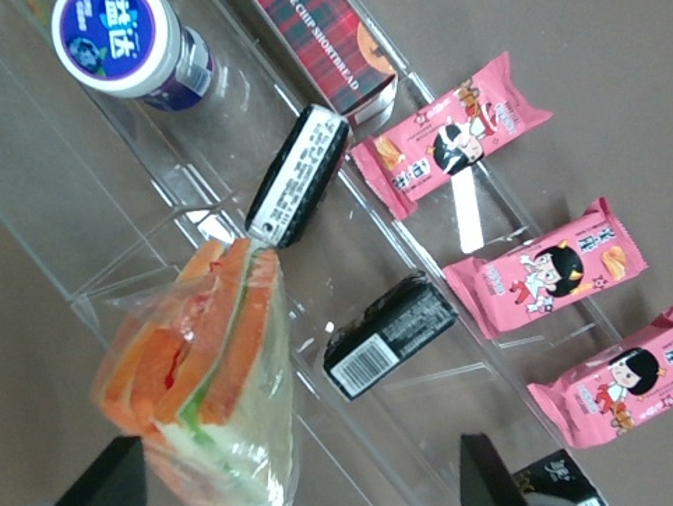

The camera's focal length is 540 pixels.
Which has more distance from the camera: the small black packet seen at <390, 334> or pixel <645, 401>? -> Pixel <645, 401> is further.
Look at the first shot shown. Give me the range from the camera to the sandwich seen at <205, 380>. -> Maybe 18.2cm.
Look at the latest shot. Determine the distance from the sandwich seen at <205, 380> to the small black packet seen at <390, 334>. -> Somewhere around 12.2cm.
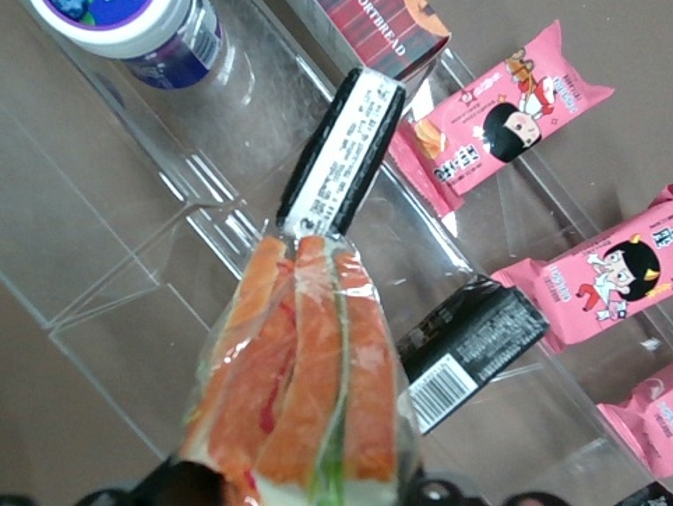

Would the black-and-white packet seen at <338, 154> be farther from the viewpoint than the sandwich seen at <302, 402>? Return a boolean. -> true
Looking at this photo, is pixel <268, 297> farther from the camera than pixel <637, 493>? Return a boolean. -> false
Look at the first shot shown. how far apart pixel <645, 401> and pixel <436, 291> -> Roughly 19.1cm.
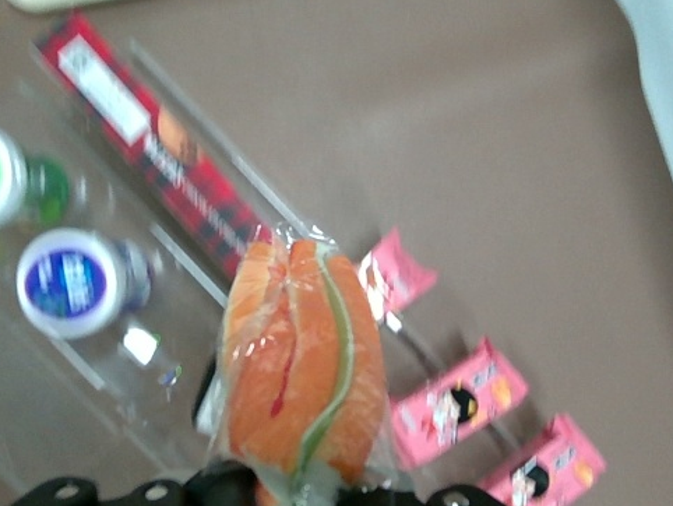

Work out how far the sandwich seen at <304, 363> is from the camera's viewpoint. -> Its depth is about 13.7cm.
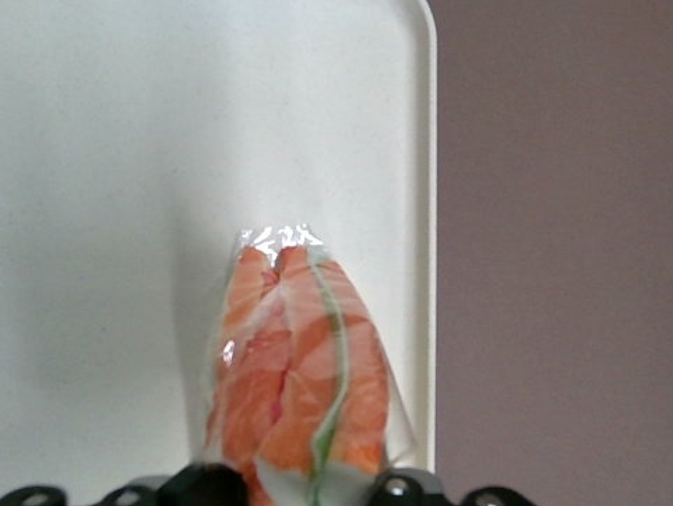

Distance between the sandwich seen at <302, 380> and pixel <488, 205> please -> Looks like 14.0cm.
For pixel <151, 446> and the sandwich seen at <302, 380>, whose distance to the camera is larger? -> Pixel <151, 446>.
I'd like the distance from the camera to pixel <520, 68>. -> Roughly 24.5cm.
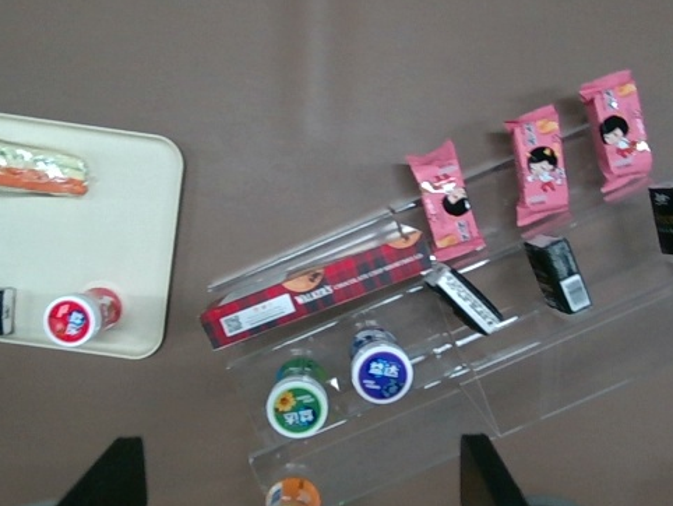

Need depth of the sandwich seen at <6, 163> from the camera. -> Depth: 56.6cm.
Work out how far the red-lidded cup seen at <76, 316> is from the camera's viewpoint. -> It's 56.6cm away.
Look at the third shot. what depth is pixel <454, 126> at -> Depth: 49.5cm.
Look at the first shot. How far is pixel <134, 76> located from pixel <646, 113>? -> About 36.3cm, straight-line.
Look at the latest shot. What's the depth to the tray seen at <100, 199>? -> Its depth is about 63.8cm.
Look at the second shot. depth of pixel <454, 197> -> 30.1cm from the camera.
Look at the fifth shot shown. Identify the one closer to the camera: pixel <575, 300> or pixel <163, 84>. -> Pixel <575, 300>.
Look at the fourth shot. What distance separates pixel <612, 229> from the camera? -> Roughly 25.7cm from the viewpoint.
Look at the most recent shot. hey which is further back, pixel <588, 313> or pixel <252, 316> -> pixel <588, 313>
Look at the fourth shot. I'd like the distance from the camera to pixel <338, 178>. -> I'd estimate 22.2cm.
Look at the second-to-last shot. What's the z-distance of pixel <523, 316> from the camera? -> About 24.3cm.
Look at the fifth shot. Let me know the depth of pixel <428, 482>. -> Close to 67.2cm.
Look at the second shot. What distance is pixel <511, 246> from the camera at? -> Roughly 36.2cm.
